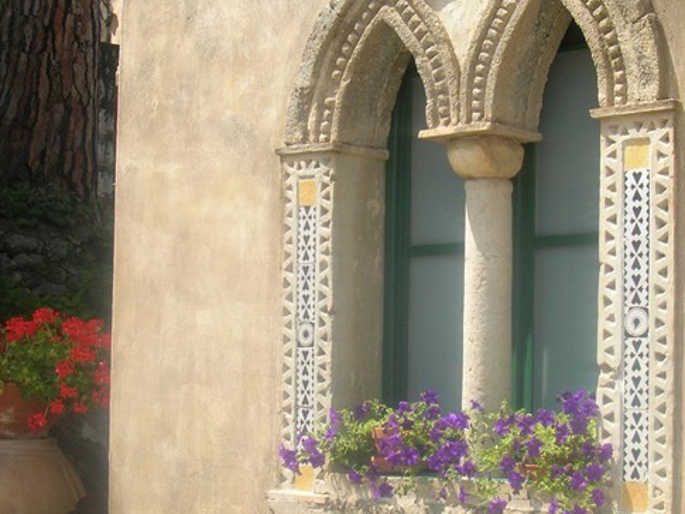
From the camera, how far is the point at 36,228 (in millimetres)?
10434

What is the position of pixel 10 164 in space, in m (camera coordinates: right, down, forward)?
(-2.52, -0.70, 11.13)

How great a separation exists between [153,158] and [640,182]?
2364 mm

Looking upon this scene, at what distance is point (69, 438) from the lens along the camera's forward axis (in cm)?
840

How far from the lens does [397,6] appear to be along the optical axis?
5262 millimetres

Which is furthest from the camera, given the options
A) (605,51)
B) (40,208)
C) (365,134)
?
(40,208)

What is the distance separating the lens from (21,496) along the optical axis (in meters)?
7.08

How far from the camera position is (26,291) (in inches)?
379

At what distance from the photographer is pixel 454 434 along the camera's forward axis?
16.1 ft

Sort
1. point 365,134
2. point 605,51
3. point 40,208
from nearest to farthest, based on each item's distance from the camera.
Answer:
1. point 605,51
2. point 365,134
3. point 40,208

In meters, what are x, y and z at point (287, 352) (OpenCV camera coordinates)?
(-0.21, 0.36, 5.47)

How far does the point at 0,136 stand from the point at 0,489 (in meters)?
4.65

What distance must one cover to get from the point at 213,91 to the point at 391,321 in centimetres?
123

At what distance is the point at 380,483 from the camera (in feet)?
16.6

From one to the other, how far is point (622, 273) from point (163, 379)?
7.21 feet

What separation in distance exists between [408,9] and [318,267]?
3.27 ft

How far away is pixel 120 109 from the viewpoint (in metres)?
6.35

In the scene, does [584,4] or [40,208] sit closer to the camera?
[584,4]

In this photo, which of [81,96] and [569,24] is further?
[81,96]

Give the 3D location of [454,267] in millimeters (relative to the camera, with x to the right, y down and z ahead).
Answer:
(413, 39, 5351)

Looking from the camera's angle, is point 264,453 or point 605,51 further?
point 264,453

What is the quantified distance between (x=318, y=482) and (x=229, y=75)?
1683 millimetres

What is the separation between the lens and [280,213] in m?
5.58
